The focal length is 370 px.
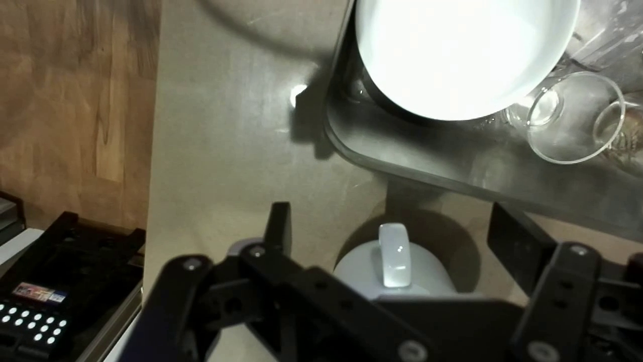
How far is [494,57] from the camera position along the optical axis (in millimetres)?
293

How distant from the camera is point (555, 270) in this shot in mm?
98

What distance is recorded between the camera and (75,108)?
47.81 inches

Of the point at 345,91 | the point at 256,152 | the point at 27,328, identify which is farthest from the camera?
the point at 27,328

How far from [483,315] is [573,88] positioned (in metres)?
0.317

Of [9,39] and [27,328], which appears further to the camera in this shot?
[9,39]

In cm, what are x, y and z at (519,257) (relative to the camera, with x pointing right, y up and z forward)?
(7.2, -2.8, 13.6)

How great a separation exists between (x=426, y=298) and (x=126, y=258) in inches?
56.66

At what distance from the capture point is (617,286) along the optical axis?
0.365 feet

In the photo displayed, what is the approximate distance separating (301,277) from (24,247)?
1667mm

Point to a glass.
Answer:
[577,121]

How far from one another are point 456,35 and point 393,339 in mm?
280

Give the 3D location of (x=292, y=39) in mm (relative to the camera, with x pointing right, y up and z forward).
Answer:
(-16, 74, 192)

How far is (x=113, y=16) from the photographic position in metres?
1.089

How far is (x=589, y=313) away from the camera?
0.082m

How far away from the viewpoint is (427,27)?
0.291 metres

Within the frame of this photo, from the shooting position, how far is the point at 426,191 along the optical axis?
22.0 cm

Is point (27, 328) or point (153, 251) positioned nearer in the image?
point (153, 251)
